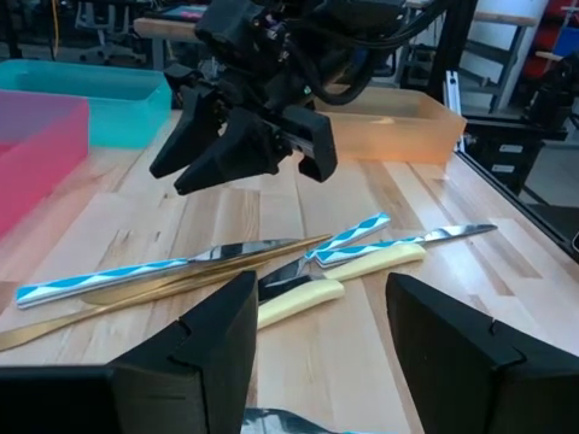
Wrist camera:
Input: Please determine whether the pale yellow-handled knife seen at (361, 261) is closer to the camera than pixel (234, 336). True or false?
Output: False
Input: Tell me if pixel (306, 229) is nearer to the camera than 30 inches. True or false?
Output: True
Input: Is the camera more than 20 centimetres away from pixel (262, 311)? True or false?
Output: True
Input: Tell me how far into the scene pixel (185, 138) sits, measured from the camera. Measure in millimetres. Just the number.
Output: 305
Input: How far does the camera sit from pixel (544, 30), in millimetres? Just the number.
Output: 3525
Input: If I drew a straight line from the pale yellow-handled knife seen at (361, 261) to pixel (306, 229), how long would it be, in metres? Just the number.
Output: 0.073
